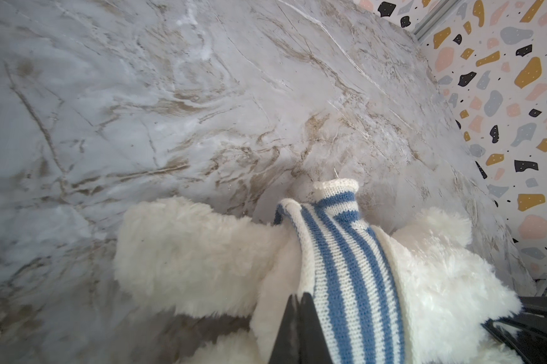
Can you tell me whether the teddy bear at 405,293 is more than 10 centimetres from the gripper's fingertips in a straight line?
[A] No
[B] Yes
A
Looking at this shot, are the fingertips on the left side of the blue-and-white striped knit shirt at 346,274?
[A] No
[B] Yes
B
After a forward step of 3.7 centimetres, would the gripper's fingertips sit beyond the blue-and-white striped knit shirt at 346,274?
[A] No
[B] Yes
B
